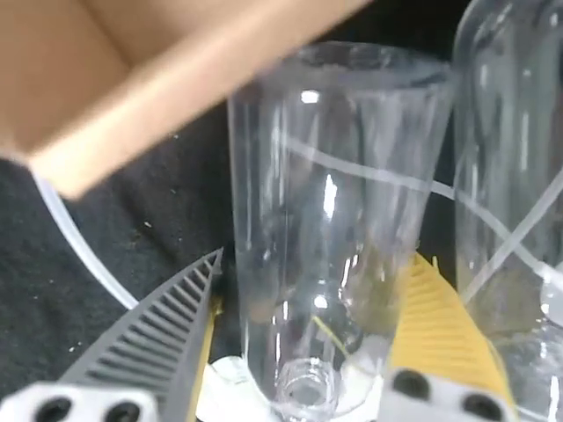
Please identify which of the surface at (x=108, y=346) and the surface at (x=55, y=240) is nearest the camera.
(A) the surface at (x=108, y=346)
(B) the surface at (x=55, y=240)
A
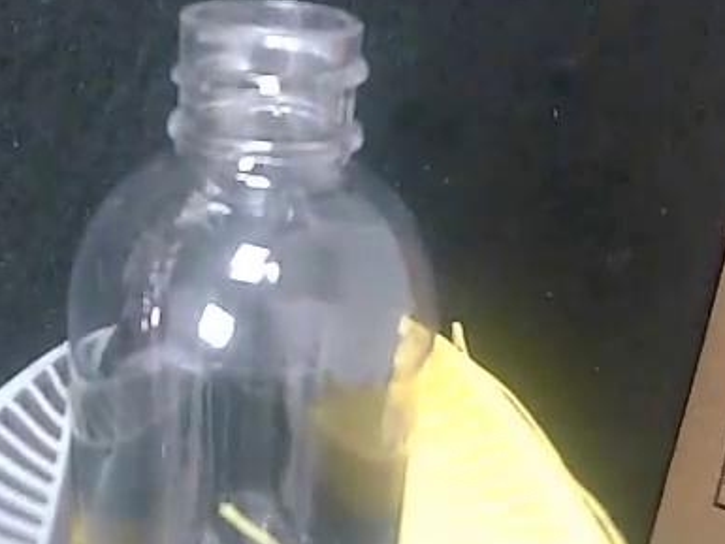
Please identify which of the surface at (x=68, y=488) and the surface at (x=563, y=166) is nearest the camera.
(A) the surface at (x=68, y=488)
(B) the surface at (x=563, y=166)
A
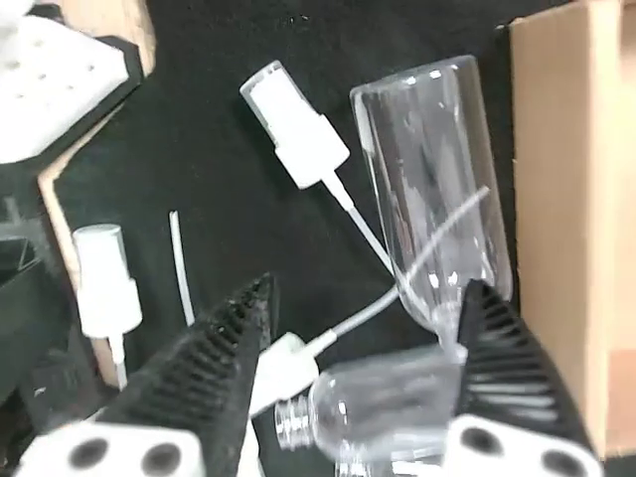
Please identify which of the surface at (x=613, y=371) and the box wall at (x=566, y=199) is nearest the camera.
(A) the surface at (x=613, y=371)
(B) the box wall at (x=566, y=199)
B
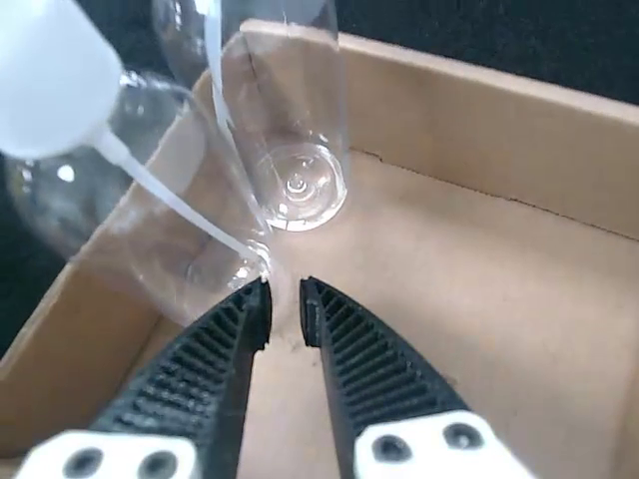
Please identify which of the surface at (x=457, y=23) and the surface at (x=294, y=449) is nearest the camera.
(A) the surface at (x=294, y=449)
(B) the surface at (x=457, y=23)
A
